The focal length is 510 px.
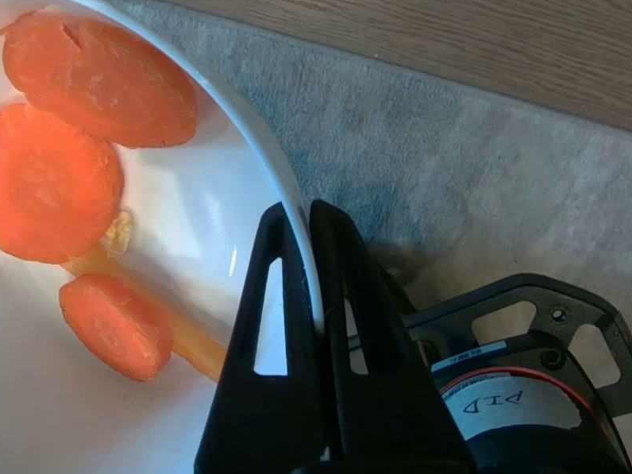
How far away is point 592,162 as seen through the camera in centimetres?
73.0

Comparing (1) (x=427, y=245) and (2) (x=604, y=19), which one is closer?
(2) (x=604, y=19)

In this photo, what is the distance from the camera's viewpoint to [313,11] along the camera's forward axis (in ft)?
2.109

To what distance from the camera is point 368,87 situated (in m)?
0.683

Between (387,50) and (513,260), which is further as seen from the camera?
(513,260)

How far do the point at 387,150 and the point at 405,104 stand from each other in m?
0.066

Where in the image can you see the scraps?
[41,184]

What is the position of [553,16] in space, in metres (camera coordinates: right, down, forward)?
(0.288, -0.269, 0.648)

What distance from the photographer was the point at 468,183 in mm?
744

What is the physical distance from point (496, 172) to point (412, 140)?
0.128 metres

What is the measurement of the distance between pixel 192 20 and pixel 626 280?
0.734 m

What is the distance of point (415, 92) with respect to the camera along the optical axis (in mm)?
687

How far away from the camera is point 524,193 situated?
0.752m

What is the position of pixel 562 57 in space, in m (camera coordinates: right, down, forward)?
(0.307, -0.226, 0.669)

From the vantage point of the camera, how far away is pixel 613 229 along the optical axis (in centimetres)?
77.7

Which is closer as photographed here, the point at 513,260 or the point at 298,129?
the point at 298,129

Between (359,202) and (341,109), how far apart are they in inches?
5.46

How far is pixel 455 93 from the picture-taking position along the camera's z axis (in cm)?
68.7
